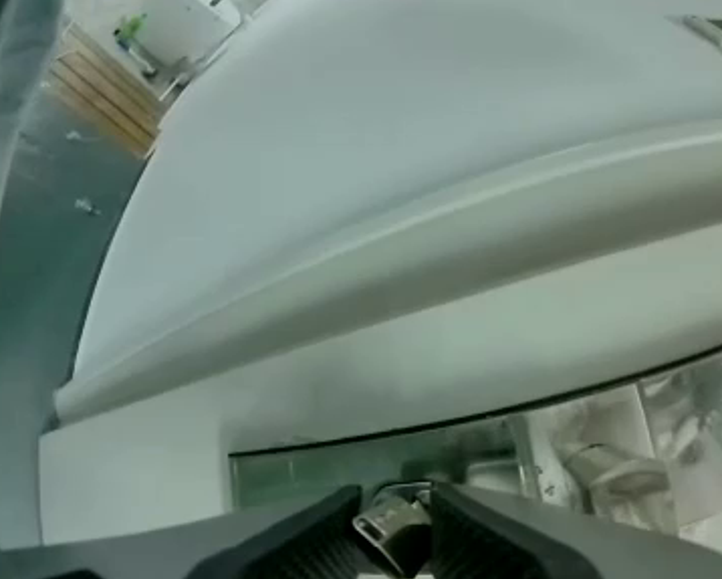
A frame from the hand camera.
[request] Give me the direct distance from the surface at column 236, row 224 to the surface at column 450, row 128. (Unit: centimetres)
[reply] ~29.7 cm
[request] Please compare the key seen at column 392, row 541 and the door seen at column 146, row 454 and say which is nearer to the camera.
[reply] The key
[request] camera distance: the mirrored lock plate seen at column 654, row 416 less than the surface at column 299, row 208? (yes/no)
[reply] Yes
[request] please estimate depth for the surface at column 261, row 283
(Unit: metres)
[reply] ~0.319 m
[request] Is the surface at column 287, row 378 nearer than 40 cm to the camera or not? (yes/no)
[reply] Yes
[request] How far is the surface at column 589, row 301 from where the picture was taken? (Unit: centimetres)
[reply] ~12.1 cm
